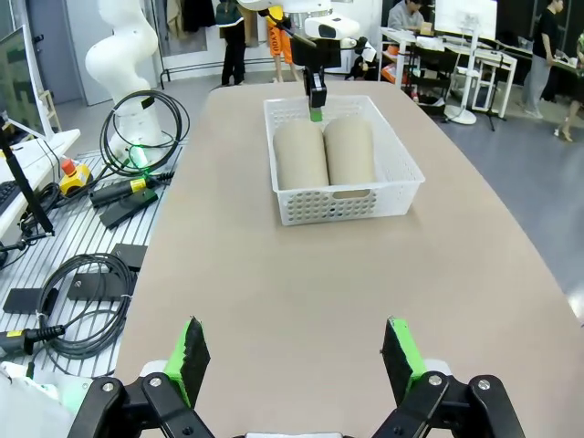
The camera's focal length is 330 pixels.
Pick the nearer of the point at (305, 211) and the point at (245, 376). the point at (245, 376)
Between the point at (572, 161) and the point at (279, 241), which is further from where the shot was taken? the point at (572, 161)
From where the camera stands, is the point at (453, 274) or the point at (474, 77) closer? the point at (453, 274)
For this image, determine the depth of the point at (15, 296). 53.2 centimetres
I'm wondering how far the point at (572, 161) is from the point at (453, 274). 324.7 centimetres
